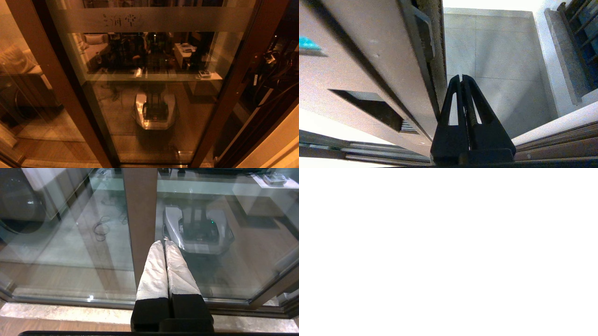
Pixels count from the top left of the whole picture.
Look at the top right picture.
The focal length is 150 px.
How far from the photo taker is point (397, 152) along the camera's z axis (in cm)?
97.8

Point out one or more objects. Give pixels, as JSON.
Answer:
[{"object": "recessed handle", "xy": [426, 34]}]

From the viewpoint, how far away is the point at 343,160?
98.6cm

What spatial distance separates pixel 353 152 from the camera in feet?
3.293
